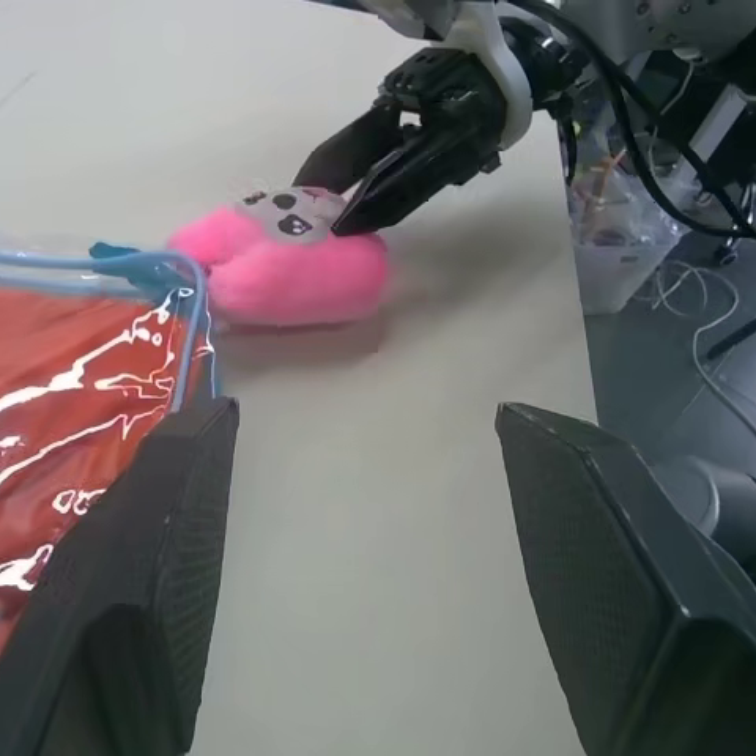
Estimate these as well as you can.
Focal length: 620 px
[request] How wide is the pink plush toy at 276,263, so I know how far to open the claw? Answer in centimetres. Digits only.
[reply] 8.6
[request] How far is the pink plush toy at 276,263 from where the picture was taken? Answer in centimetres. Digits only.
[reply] 27.5
